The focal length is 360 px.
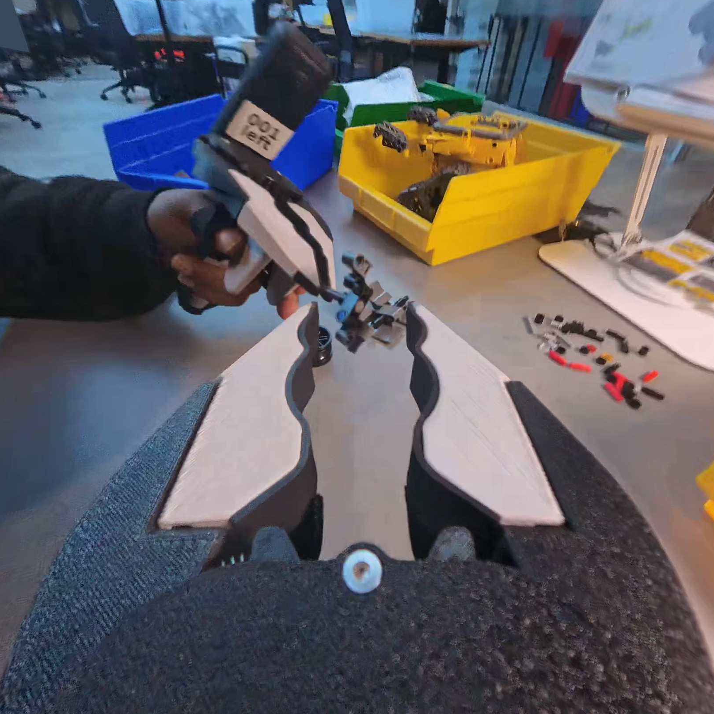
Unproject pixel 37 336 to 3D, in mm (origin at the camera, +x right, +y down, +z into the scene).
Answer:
(-274, -19, 316)

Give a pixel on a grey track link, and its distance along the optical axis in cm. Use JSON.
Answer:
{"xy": [385, 319], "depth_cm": 32.3}

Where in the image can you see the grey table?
(470, 330)

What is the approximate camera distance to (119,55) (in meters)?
2.937

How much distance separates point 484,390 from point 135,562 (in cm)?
7.8

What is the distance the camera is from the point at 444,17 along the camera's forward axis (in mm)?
4651

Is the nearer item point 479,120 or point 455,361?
point 455,361

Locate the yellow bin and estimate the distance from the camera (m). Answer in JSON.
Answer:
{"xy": [484, 211], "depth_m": 0.379}

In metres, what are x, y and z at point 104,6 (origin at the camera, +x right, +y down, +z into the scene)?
(-1.945, -2.731, 2.706)

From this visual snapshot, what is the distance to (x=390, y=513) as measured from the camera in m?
0.212

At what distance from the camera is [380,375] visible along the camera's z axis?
0.288 meters

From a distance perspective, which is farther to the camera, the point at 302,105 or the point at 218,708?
the point at 302,105

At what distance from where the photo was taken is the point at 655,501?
0.217m

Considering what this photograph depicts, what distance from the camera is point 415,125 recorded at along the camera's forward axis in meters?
0.491

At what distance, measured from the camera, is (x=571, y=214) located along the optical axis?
47.6 centimetres

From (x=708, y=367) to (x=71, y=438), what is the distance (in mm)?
491

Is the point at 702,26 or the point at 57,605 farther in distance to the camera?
the point at 702,26

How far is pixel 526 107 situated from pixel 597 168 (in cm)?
522.6

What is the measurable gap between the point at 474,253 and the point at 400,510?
0.329m

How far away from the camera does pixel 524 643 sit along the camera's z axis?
1.80 inches
